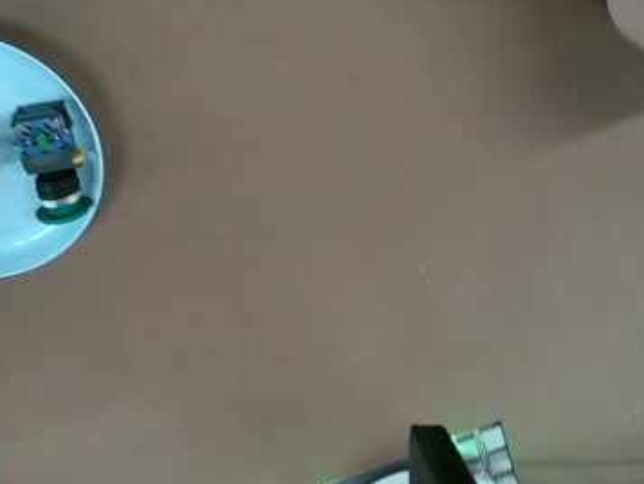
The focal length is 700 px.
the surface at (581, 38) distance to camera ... 50.3 cm
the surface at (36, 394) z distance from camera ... 58.6 cm
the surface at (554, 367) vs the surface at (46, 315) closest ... the surface at (46, 315)
